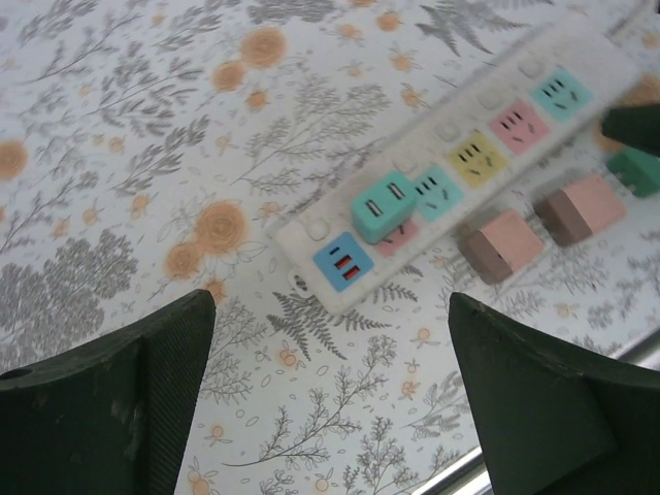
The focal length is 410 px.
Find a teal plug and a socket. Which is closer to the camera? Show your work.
Teal plug: at (384, 204), depth ≈ 25.6 cm
Socket: at (485, 133), depth ≈ 30.6 cm
Depths: 25.6 < 30.6
Answer: teal plug
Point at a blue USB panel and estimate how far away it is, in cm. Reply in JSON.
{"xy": [343, 262], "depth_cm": 29.9}
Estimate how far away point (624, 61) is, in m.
0.306
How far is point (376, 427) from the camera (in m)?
0.304
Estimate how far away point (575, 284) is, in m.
0.309
